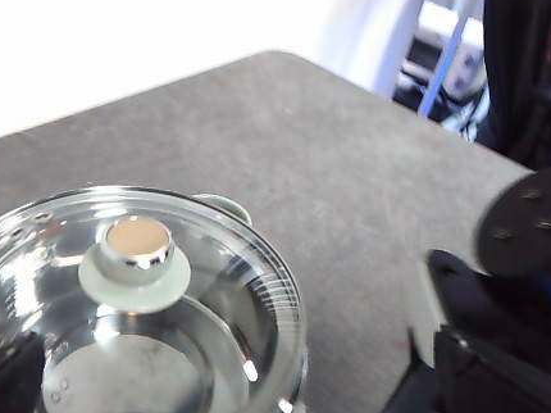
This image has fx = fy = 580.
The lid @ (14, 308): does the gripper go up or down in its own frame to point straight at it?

down

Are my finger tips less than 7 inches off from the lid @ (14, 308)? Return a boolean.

false

